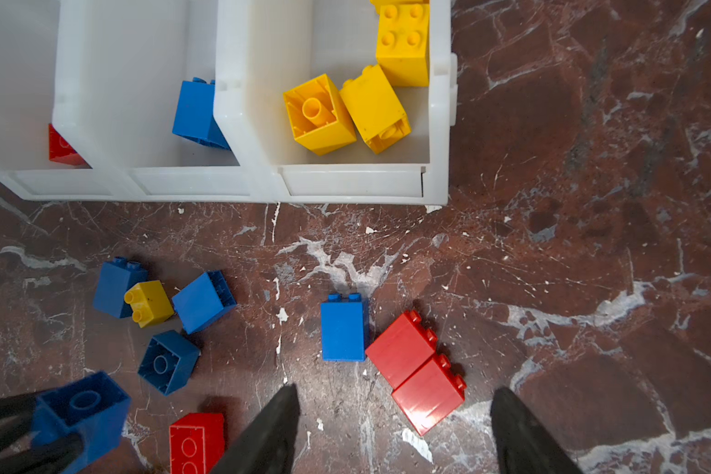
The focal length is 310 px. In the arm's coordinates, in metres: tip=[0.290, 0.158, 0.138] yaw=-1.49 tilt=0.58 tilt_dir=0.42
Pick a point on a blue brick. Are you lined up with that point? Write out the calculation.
Blue brick: at (85, 408)
Where the gripper would land: (433, 313)
Error right in the picture ≈ -0.204 m
Error up in the picture ≈ -0.048 m
Picture right, in the arm's axes = (cos(yaw), sin(yaw)) = (cos(-1.49), sin(-1.49)) = (0.081, -0.997)
Picture up, in the arm's axes = (-sin(yaw), cos(yaw)) = (0.997, 0.081)
Move = error right × picture right + error up × picture up = -0.204 × (0.081, -0.997) + (-0.048) × (0.997, 0.081) = (-0.064, 0.199) m
Goal = tip + move = (0.290, 0.158) + (-0.064, 0.199) = (0.226, 0.357) m
Distance to move = √((-0.064)² + 0.199²) = 0.209 m
Lined up (within 0.02 m)? 0.209 ≥ 0.02, so no
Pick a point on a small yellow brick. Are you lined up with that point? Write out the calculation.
Small yellow brick: at (146, 298)
Where the gripper would land: (433, 313)
Error right in the picture ≈ -0.231 m
Error up in the picture ≈ 0.005 m
Picture right, in the arm's axes = (cos(yaw), sin(yaw)) = (cos(-1.49), sin(-1.49)) = (0.081, -0.997)
Picture up, in the arm's axes = (-sin(yaw), cos(yaw)) = (0.997, 0.081)
Move = error right × picture right + error up × picture up = -0.231 × (0.081, -0.997) + 0.005 × (0.997, 0.081) = (-0.014, 0.231) m
Goal = tip + move = (0.290, 0.158) + (-0.014, 0.231) = (0.276, 0.389) m
Distance to move = √((-0.014)² + 0.231²) = 0.231 m
Lined up (within 0.02 m)? 0.231 ≥ 0.02, so no
